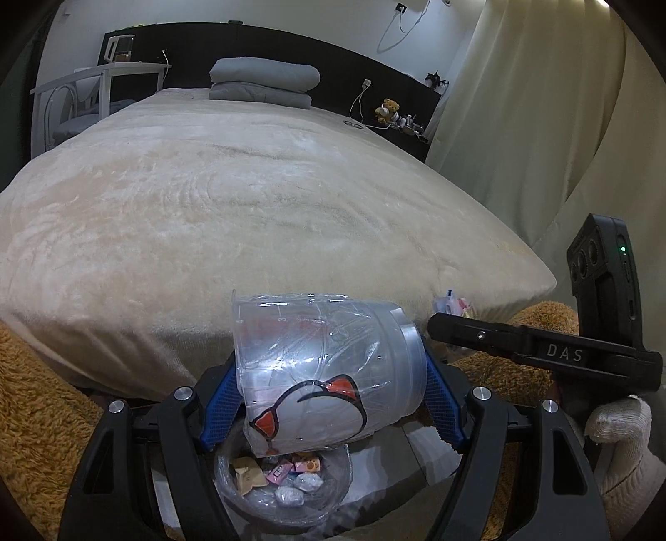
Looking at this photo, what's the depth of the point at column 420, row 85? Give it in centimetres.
182.4 cm

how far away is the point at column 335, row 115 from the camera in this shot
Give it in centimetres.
158.4 cm

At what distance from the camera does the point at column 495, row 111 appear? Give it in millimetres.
1245 mm

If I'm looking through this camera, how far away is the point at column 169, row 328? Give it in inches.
7.2 in

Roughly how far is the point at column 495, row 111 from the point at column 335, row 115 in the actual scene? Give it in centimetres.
115.9 cm

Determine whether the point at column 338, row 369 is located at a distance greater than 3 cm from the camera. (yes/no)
yes

